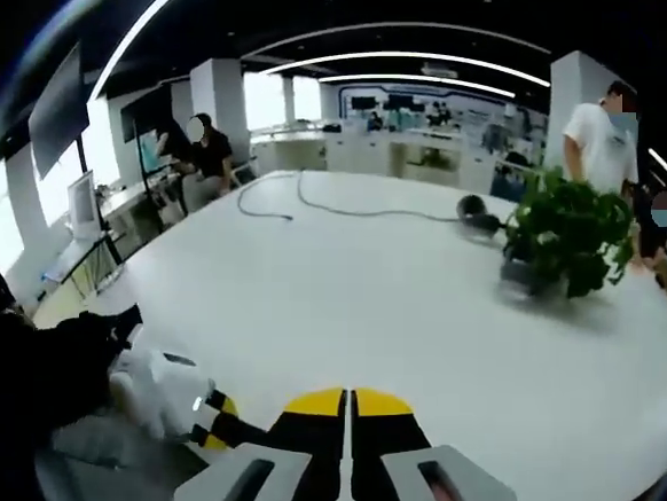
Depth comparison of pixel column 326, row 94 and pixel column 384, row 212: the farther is pixel column 326, row 94.
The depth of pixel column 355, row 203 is 0.81 meters.
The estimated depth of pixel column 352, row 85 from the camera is 4.42 meters.
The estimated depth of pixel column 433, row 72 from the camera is 3.63 meters.
